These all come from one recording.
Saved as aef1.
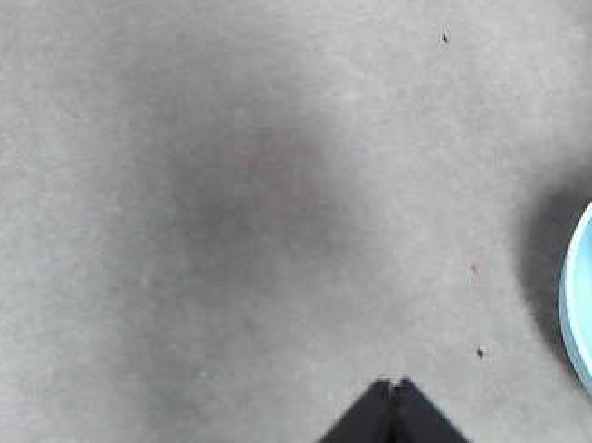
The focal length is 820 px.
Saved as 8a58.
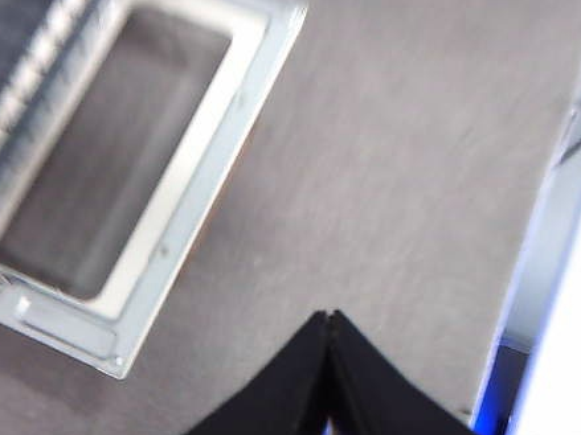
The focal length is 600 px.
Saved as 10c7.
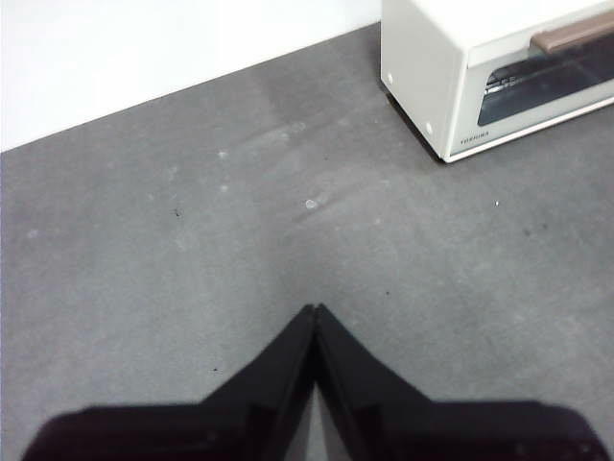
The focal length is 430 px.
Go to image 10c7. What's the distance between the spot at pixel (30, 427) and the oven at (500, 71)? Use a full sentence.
As the crow flies, the spot at pixel (30, 427) to the oven at (500, 71) is 655 mm.
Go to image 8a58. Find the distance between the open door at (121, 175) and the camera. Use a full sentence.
The open door at (121, 175) sits 483 mm from the camera.
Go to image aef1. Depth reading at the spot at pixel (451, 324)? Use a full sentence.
The range from the camera to the spot at pixel (451, 324) is 334 mm.
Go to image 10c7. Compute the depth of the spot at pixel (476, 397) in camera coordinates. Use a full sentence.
Along the camera's viewing axis, the spot at pixel (476, 397) is 444 mm out.
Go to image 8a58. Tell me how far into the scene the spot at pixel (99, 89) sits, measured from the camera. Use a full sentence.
The distance between the lens and the spot at pixel (99, 89) is 505 mm.
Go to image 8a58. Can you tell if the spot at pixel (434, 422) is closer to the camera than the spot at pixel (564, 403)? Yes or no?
Yes
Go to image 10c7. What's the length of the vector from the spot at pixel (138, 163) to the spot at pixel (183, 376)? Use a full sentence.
Taking depth into account, the spot at pixel (138, 163) and the spot at pixel (183, 376) are 366 mm apart.
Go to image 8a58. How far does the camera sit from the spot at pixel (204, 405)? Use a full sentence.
Looking through the camera, the spot at pixel (204, 405) is about 432 mm away.
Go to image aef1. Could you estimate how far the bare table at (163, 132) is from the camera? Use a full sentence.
Along the camera's viewing axis, the bare table at (163, 132) is 360 mm out.
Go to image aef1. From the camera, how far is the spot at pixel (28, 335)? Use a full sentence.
The distance between the lens and the spot at pixel (28, 335) is 332 mm.
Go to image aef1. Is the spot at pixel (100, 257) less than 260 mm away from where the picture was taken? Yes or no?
No
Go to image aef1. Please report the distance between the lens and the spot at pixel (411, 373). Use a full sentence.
The camera is separated from the spot at pixel (411, 373) by 327 mm.
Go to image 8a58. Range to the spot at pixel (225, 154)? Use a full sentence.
The camera sees the spot at pixel (225, 154) at a depth of 433 mm.
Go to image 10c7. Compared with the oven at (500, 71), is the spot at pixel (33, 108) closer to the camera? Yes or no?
No
